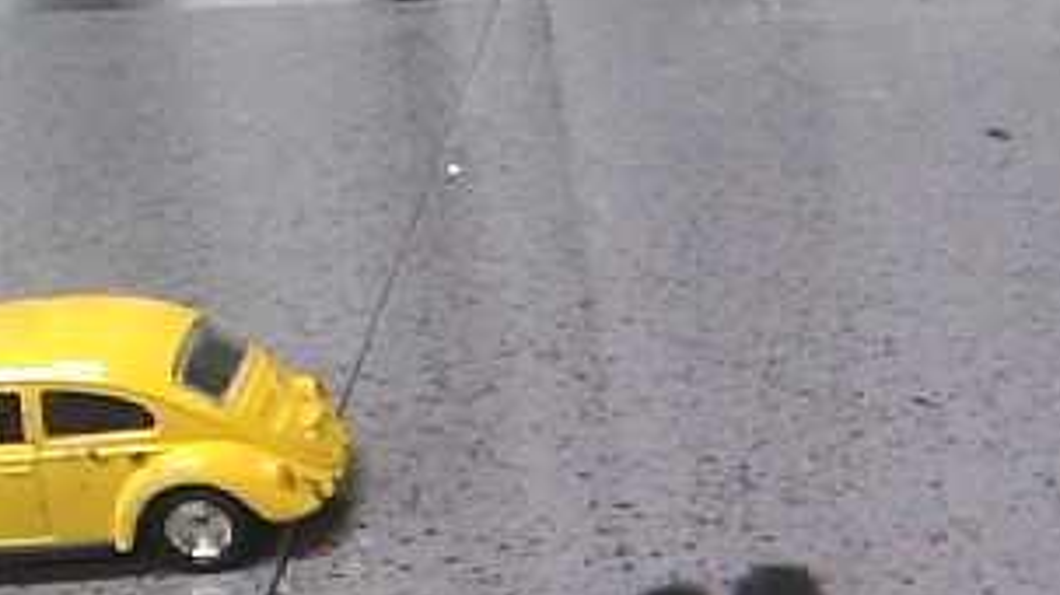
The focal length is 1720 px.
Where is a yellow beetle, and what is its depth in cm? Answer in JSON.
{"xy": [82, 418], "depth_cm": 30.3}
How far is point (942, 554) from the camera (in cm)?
30.7
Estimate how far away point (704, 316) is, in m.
0.404
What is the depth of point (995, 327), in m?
0.394
